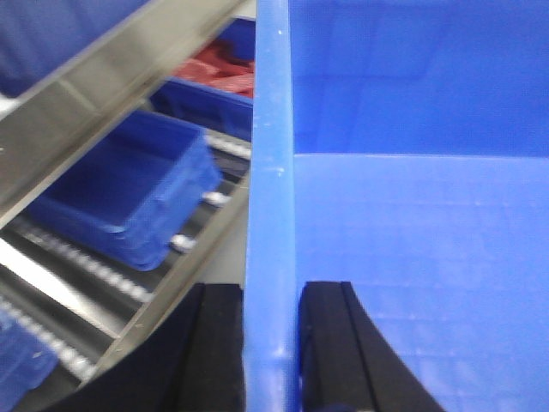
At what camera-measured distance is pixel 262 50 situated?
181 millimetres

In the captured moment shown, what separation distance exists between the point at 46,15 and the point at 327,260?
0.380 meters

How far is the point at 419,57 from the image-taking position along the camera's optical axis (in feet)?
0.910

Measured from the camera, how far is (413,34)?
0.266 meters

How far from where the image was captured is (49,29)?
44.8 cm

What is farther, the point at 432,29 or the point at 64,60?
the point at 64,60

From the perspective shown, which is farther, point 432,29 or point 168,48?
point 168,48

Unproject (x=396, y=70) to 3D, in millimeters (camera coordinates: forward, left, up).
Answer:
(289, -88, 80)

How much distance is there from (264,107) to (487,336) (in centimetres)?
22.0

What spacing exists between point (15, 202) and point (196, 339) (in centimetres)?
46.8

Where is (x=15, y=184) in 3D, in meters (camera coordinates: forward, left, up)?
(0.457, 0.268, 0.005)

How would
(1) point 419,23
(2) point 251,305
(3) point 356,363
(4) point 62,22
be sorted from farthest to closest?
(4) point 62,22 > (1) point 419,23 > (2) point 251,305 > (3) point 356,363

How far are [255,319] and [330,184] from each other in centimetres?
24.6

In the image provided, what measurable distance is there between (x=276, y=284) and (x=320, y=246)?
0.690 feet

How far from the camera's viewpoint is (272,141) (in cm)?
14.0

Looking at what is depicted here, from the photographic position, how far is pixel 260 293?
10.5 centimetres

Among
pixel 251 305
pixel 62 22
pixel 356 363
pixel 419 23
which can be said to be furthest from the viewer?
pixel 62 22

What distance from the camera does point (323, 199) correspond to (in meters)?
0.333

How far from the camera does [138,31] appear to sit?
526mm

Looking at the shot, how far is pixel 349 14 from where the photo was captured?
25.4cm

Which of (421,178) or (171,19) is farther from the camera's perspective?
(171,19)

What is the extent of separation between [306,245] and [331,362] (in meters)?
0.231

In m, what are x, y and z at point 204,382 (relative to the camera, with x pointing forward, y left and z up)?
(0.075, 0.011, -0.034)
